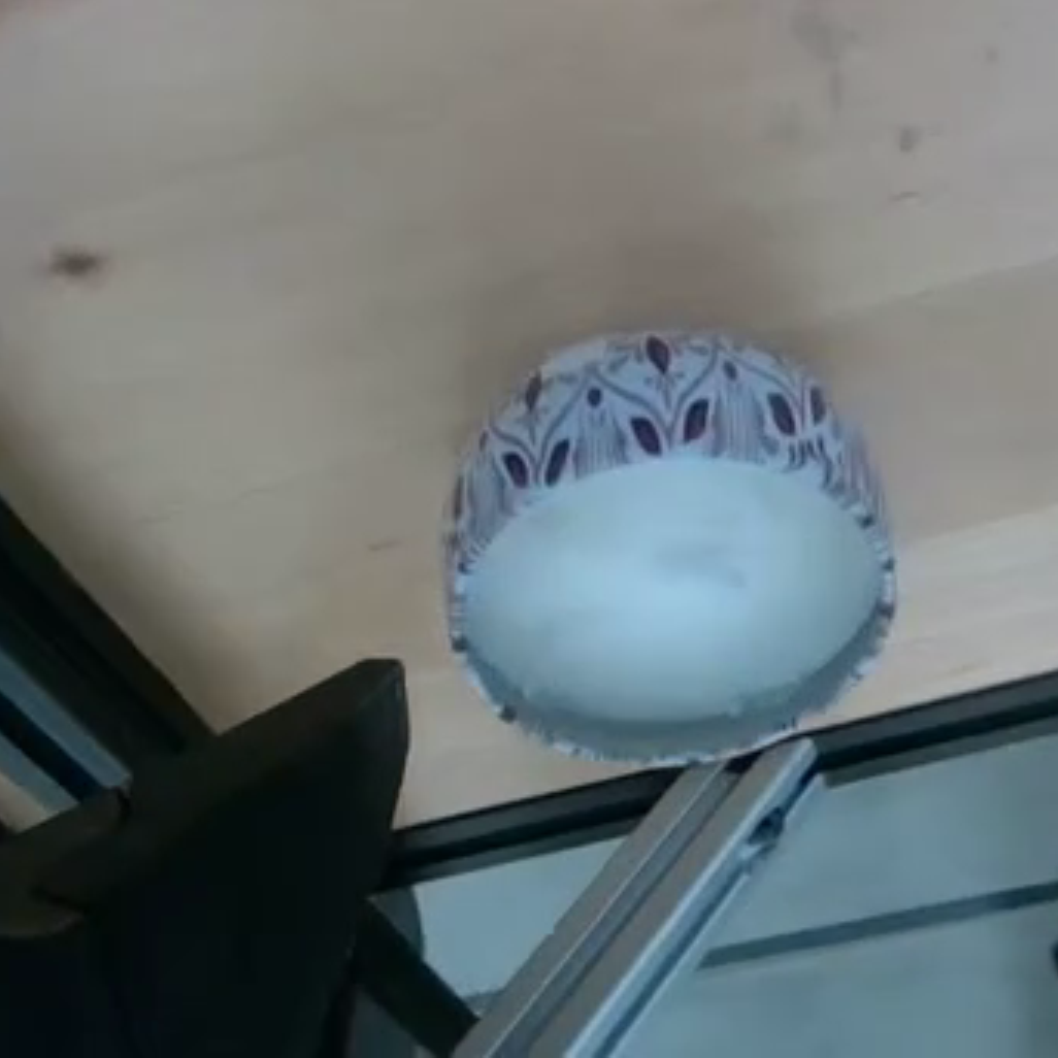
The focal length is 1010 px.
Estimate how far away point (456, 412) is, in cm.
15.6
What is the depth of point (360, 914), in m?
0.094
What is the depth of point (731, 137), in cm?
13.1
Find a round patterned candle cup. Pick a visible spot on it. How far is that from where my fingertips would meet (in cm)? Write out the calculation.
Where the fingertips would meet: at (753, 687), depth ≈ 11.0 cm
Round patterned candle cup: at (669, 546), depth ≈ 13.0 cm
Forward = object depth - fingertip depth = 13.0 - 11.0 = 2.0 cm
Right of the fingertips ≈ -0.9 cm
Down from the fingertips ≈ -1.5 cm
Total distance = sqrt(forward^2 + right^2 + down^2) = sqrt(2.0^2 + (-0.9)^2 + (-1.5)^2) = 2.7 cm
